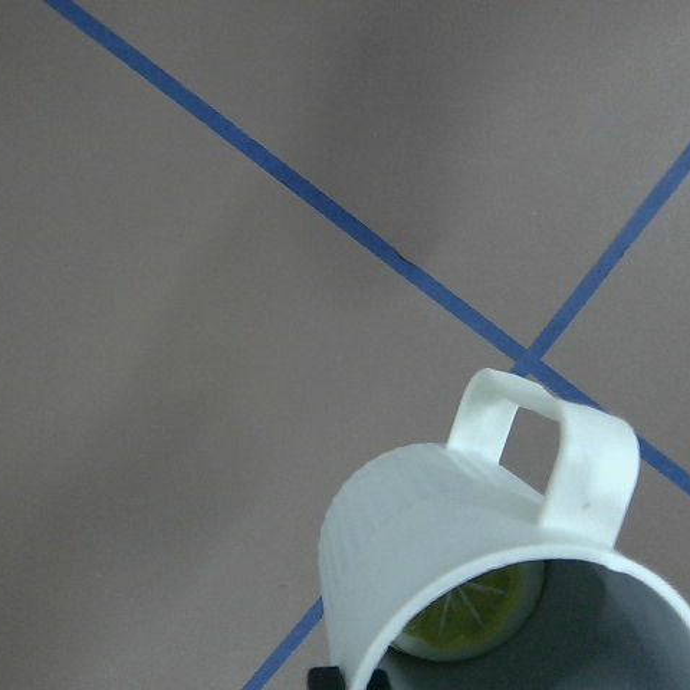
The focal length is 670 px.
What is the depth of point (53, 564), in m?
0.423
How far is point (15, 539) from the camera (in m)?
0.422
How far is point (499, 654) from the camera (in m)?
0.215
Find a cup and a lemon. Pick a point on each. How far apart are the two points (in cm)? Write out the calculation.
Cup: at (433, 516), depth ≈ 16.9 cm
Lemon: at (470, 618), depth ≈ 22.1 cm
Offset in the image plane ≈ 5.2 cm
Depth offset = 22.1 - 16.9 = 5.2 cm
Straight-line distance = sqrt(offset in the image plane^2 + depth offset^2) = sqrt(5.2^2 + 5.2^2) = 7.4 cm
